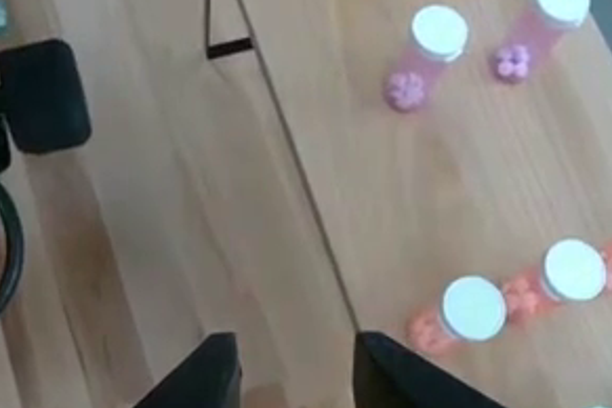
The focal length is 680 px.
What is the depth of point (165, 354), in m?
0.47
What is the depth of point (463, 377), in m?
0.33
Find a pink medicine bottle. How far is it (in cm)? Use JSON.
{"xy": [465, 318], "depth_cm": 27.4}
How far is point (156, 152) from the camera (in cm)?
51.4
